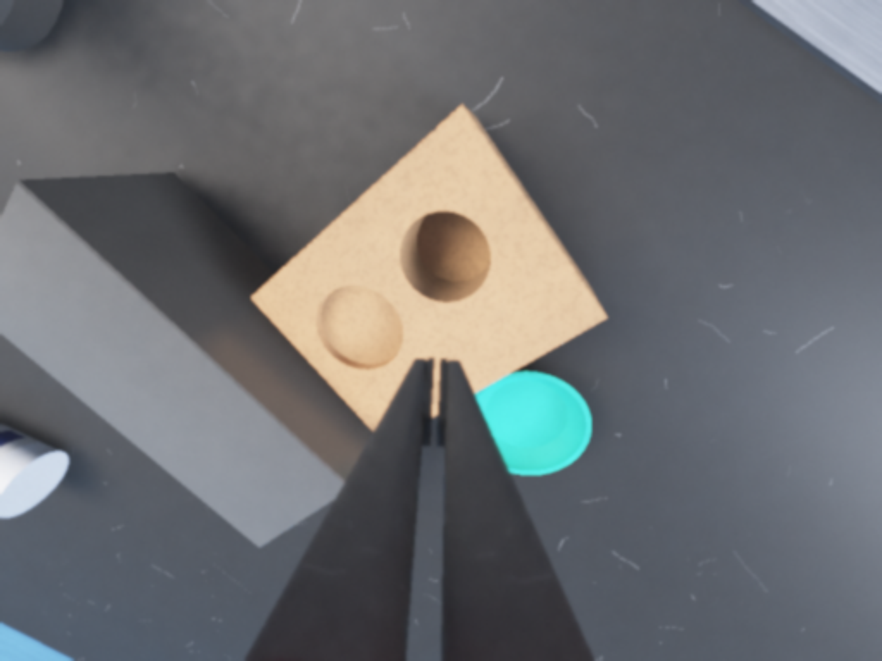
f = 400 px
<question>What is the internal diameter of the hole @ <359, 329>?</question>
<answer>Approx. 3.7 cm.</answer>
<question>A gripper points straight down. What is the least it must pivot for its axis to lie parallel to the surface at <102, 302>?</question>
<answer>Approx. 90°.</answer>
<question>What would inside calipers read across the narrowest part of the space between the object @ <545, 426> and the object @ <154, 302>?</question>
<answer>Approx. 3.9 cm.</answer>
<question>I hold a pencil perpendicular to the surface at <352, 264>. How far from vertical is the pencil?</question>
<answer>Approx. 0°.</answer>
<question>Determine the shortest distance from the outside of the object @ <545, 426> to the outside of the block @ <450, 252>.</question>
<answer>Approx. 1.2 cm.</answer>
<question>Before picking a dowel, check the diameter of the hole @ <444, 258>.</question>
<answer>Approx. 3.3 cm.</answer>
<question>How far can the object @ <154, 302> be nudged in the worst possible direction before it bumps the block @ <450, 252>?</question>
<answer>Approx. 0.5 cm.</answer>
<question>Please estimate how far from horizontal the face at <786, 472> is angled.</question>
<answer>Approx. 0°.</answer>
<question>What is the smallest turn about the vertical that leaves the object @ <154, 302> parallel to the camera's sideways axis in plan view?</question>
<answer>Approx. 48°.</answer>
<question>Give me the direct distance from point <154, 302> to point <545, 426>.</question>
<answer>Approx. 18.0 cm.</answer>
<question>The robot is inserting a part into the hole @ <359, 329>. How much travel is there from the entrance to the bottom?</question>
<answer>Approx. 0.5 cm.</answer>
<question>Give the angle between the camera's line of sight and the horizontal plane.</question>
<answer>Approx. 65°.</answer>
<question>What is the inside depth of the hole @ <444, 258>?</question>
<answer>Approx. 2.8 cm.</answer>
